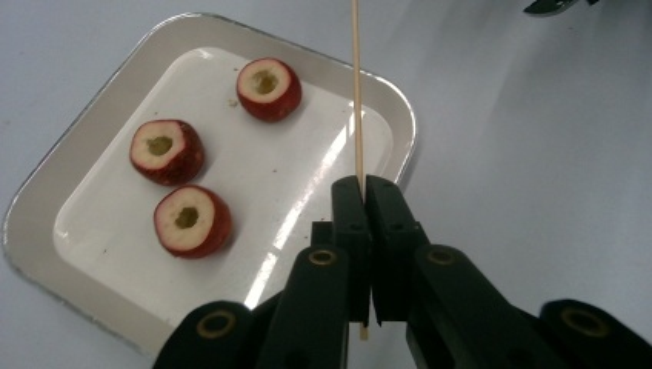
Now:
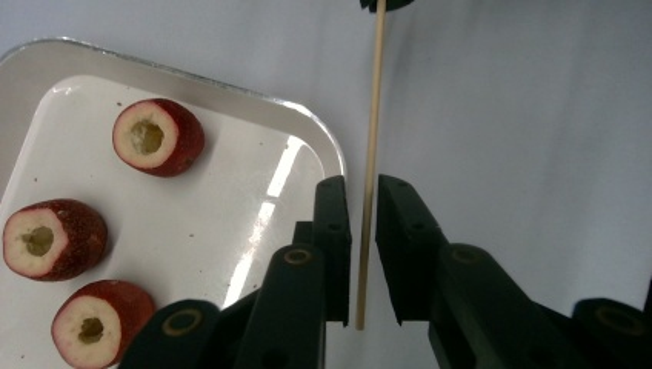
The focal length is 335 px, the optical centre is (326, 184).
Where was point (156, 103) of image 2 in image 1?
[276, 61]
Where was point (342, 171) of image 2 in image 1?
[414, 132]
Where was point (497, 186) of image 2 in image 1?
[534, 170]
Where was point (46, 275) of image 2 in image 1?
[160, 171]
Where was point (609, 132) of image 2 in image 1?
[628, 141]
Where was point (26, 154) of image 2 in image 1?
[154, 94]
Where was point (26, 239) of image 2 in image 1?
[149, 144]
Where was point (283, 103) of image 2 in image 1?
[374, 76]
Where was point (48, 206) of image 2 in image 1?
[174, 121]
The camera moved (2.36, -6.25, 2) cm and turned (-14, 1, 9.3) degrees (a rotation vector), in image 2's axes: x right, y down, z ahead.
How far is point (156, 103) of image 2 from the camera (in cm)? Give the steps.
Same point in image 1: (276, 61)
Lens distortion: small
Without the rotation = (276, 61) rotated by (14, -1, -9.3) degrees = (234, -31)
Parallax in y = -31 - 103 = -134 px
Pixels from centre = -31 - 184 = -215 px
Depth = (focal length × move down - pixels from centre × move ahead) / parallax = (335 × (-6.25) - (-215) × 2) / (-134) = (-2093.75 - (-430)) / (-134) = -1663.75 / (-134) = 12.4 cm
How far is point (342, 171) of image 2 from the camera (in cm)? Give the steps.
Same point in image 1: (414, 132)
Lens distortion: small
Without the rotation = (414, 132) rotated by (14, -1, -9.3) degrees = (397, 29)
Parallax in y = 29 - 171 = -142 px
Pixels from centre = 29 - 184 = -155 px
Depth = (focal length × move down - pixels from centre × move ahead) / parallax = (335 × (-6.25) - (-155) × 2) / (-142) = (-2093.75 - (-310)) / (-142) = -1783.75 / (-142) = 12.6 cm
